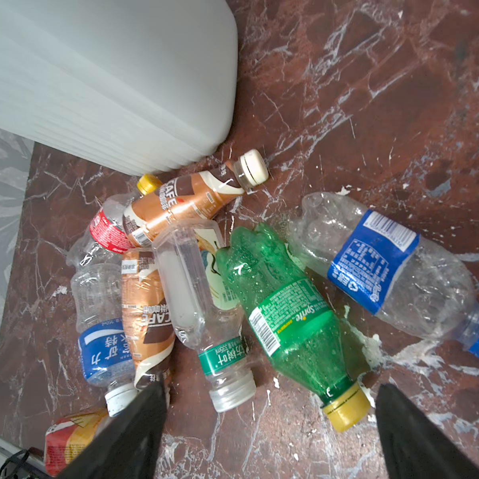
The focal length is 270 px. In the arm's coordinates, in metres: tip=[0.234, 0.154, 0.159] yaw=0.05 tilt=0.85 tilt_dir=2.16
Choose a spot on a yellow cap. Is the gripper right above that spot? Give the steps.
Yellow cap: at (347, 410)
Spot straight below the gripper: (356, 346)
Gap right in the image ≈ 0.000 m
Gap up in the image ≈ -0.032 m
Image right, in the arm's axes = (cos(yaw), sin(yaw)) = (cos(0.05), sin(0.05)) = (0.999, 0.050)
Image up, in the arm's axes = (-sin(yaw), cos(yaw)) = (-0.050, 0.999)
Move = gap right × image right + gap up × image up = 0.000 × (0.999, 0.050) + (-0.032) × (-0.050, 0.999) = (0.002, -0.032) m
Target = tip + move = (0.234, 0.154) + (0.002, -0.032) = (0.236, 0.122) m
Length of the move = √(0.002² + (-0.032)²) = 0.032 m
Lined up (within 0.02 m)? 0.032 ≥ 0.02, so no
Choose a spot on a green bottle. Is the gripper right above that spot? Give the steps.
Green bottle: at (291, 318)
Spot straight below the gripper: (356, 346)
Gap right in the image ≈ -0.030 m
Gap up in the image ≈ 0.023 m
Image right, in the arm's axes = (cos(yaw), sin(yaw)) = (cos(0.05), sin(0.05)) = (0.999, 0.050)
Image up, in the arm's axes = (-sin(yaw), cos(yaw)) = (-0.050, 0.999)
Move = gap right × image right + gap up × image up = -0.030 × (0.999, 0.050) + 0.023 × (-0.050, 0.999) = (-0.031, 0.021) m
Target = tip + move = (0.234, 0.154) + (-0.031, 0.021) = (0.203, 0.175) m
Length of the move = √((-0.031)² + 0.021²) = 0.037 m
Lined up (within 0.02 m)? 0.037 ≥ 0.02, so no
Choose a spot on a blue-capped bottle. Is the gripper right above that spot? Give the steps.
Blue-capped bottle: at (398, 273)
Spot straight below the gripper: (356, 346)
Gap right in the image ≈ 0.039 m
Gap up in the image ≈ 0.050 m
Image right, in the arm's axes = (cos(yaw), sin(yaw)) = (cos(0.05), sin(0.05)) = (0.999, 0.050)
Image up, in the arm's axes = (-sin(yaw), cos(yaw)) = (-0.050, 0.999)
Move = gap right × image right + gap up × image up = 0.039 × (0.999, 0.050) + 0.050 × (-0.050, 0.999) = (0.036, 0.052) m
Target = tip + move = (0.234, 0.154) + (0.036, 0.052) = (0.270, 0.206) m
Length of the move = √(0.036² + 0.052²) = 0.063 m
Lined up (within 0.02 m)? 0.063 ≥ 0.02, so no
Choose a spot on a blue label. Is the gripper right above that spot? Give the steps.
Blue label: at (382, 243)
Spot straight below the gripper: (356, 346)
Gap right in the image ≈ 0.032 m
Gap up in the image ≈ 0.070 m
Image right, in the arm's axes = (cos(yaw), sin(yaw)) = (cos(0.05), sin(0.05)) = (0.999, 0.050)
Image up, in the arm's axes = (-sin(yaw), cos(yaw)) = (-0.050, 0.999)
Move = gap right × image right + gap up × image up = 0.032 × (0.999, 0.050) + 0.070 × (-0.050, 0.999) = (0.028, 0.072) m
Target = tip + move = (0.234, 0.154) + (0.028, 0.072) = (0.262, 0.226) m
Length of the move = √(0.028² + 0.072²) = 0.077 m
Lined up (within 0.02 m)? 0.077 ≥ 0.02, so no
